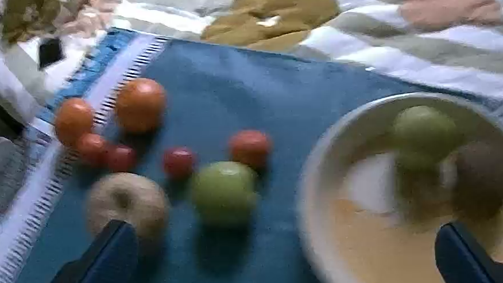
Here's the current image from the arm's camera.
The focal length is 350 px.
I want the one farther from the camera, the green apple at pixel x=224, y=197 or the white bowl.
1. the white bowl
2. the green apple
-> 1. the white bowl
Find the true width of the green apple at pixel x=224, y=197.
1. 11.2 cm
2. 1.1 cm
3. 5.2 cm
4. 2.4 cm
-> 3. 5.2 cm
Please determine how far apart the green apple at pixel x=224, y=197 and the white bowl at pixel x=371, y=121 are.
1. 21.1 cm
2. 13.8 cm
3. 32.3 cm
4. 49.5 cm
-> 2. 13.8 cm
